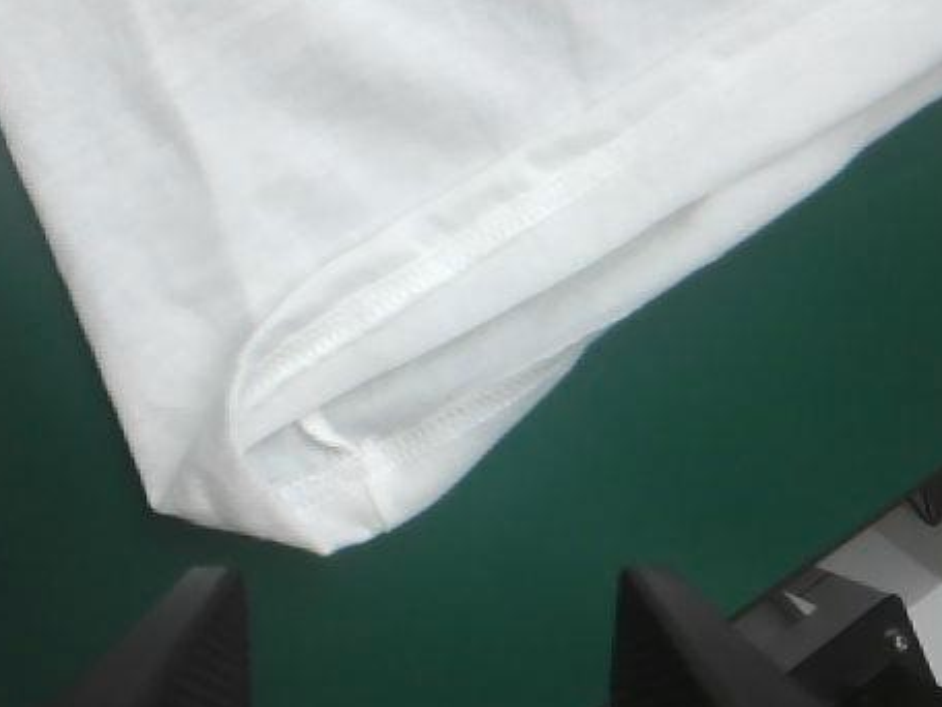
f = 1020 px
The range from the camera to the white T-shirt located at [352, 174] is 22.2 centimetres.
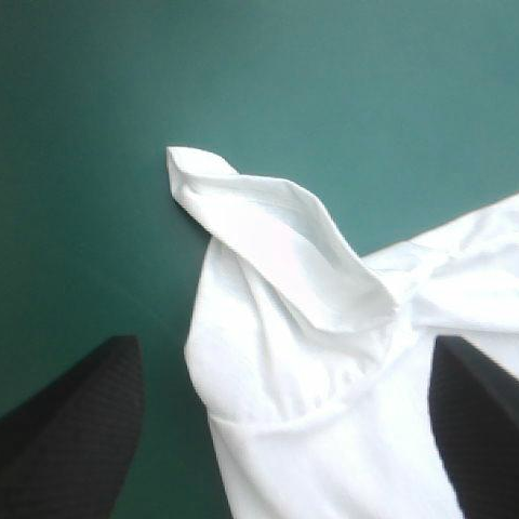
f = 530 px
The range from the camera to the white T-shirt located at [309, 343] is 29.5 centimetres.
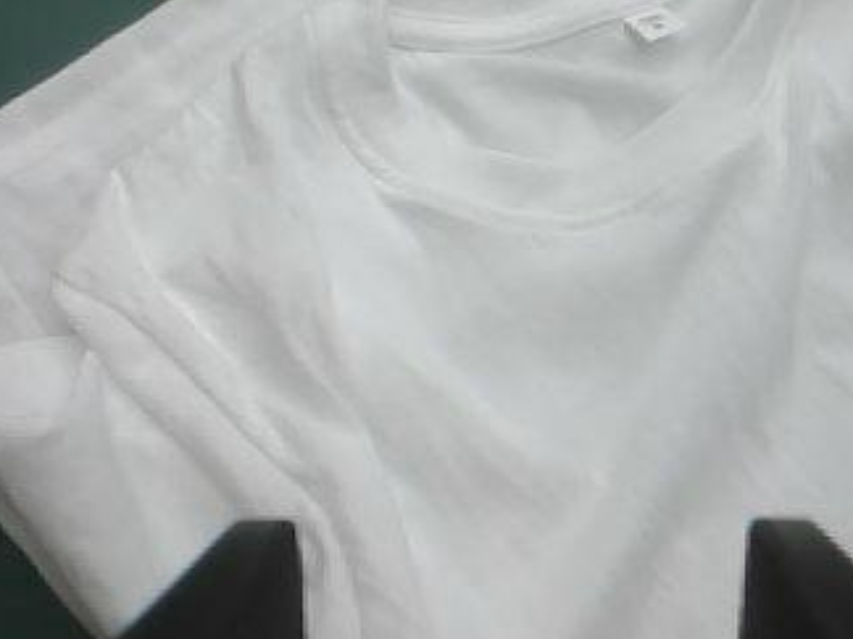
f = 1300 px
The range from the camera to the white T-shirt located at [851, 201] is 41.5 centimetres.
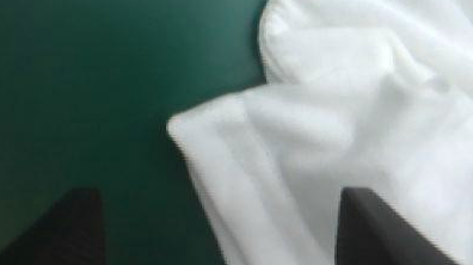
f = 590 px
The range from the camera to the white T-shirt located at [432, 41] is 15.2 centimetres.
